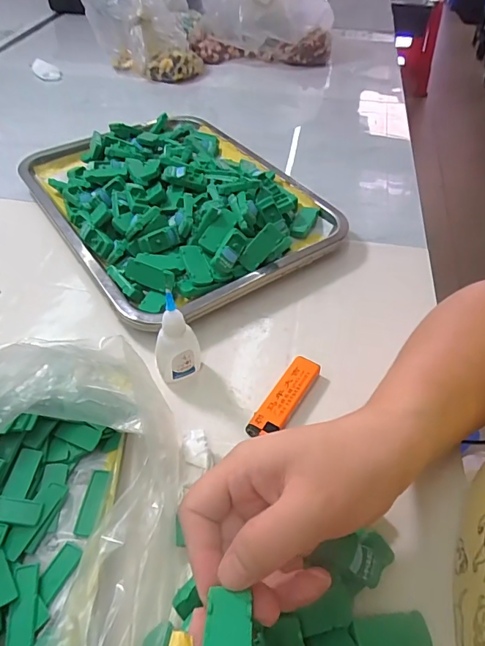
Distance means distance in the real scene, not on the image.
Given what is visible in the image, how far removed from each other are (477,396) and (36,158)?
551mm

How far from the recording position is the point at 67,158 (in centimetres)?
56.0

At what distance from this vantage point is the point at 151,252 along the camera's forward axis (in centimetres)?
42.0

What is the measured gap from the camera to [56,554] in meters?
0.267

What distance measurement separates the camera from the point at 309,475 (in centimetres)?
19.7

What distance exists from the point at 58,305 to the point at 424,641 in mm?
378

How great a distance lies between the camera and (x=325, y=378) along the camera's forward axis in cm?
36.2

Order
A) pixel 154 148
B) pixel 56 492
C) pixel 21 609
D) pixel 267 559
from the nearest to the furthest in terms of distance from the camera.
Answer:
pixel 267 559
pixel 21 609
pixel 56 492
pixel 154 148

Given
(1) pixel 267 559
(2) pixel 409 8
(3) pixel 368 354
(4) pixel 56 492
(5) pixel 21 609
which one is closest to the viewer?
(1) pixel 267 559

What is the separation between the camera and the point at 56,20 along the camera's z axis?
107.5 cm

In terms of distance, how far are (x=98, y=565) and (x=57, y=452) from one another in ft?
0.304

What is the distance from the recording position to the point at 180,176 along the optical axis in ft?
1.514

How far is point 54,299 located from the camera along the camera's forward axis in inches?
16.58

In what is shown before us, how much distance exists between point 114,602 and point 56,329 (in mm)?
244

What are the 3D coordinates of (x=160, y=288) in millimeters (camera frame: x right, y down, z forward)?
(-74, -31, 393)

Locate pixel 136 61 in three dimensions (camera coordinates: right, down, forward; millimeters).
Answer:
(-192, -475, 790)

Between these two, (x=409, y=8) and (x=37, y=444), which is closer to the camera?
(x=37, y=444)

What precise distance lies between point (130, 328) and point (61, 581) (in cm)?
20.0

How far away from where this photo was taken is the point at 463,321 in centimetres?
31.9

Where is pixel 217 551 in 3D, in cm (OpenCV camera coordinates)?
(-1.2, 10.7, 20.4)

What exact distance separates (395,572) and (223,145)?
519 mm

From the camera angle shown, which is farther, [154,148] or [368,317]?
[154,148]

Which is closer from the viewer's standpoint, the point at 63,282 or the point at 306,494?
the point at 306,494
